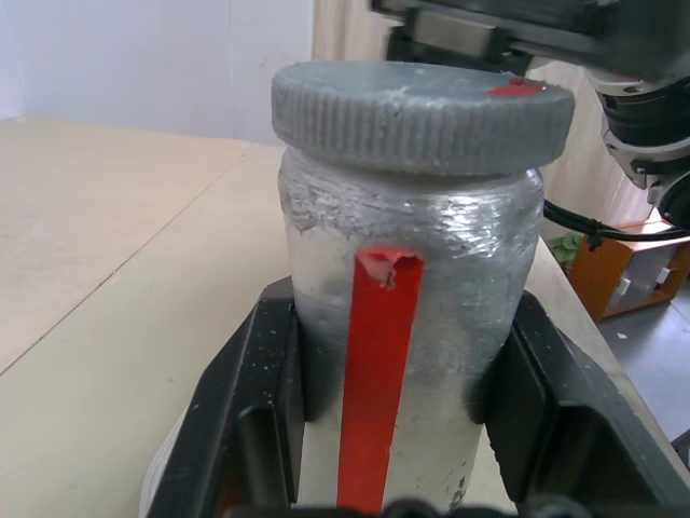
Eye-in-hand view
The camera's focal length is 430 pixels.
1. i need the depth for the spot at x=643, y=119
I'd estimate 9.4 inches.
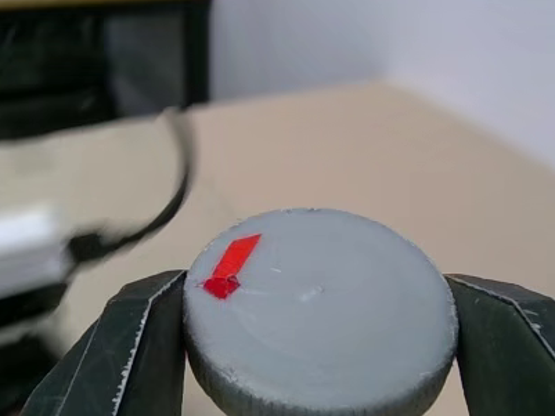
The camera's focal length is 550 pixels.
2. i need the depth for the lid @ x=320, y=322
I'd estimate 3.5 inches.
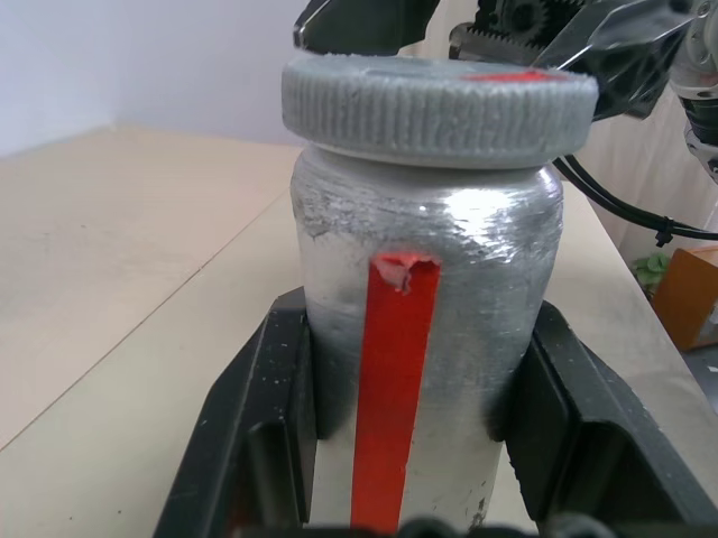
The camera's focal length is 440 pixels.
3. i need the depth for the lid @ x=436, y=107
I'd estimate 2.1 inches.
